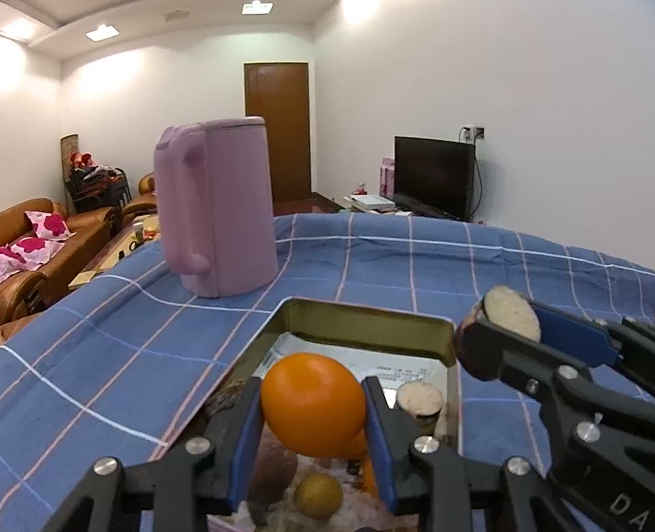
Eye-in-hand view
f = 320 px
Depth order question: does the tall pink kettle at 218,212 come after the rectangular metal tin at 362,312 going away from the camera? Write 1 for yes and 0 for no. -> 1
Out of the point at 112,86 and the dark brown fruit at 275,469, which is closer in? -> the dark brown fruit at 275,469
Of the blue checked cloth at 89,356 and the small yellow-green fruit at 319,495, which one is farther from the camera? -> the blue checked cloth
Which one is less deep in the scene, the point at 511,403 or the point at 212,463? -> the point at 212,463
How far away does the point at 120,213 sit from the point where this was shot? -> 2871 millimeters
